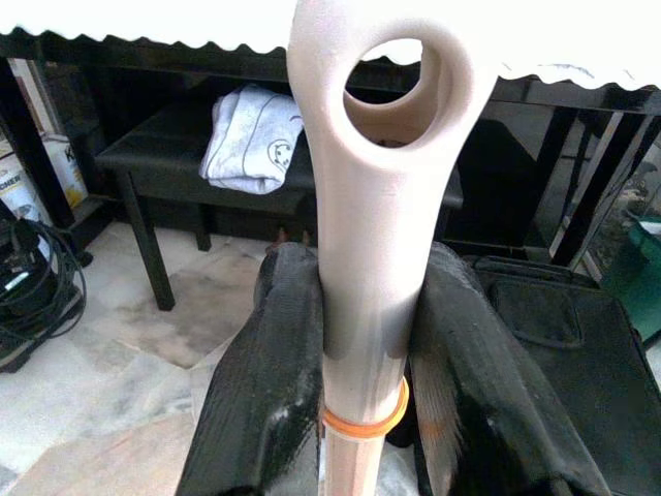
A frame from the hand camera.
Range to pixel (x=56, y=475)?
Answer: 0.771 metres
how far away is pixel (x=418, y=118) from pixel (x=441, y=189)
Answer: 0.014 metres
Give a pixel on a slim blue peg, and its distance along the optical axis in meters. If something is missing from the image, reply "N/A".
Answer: N/A
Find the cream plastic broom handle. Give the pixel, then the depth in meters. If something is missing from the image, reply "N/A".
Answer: (x=367, y=239), 0.069 metres
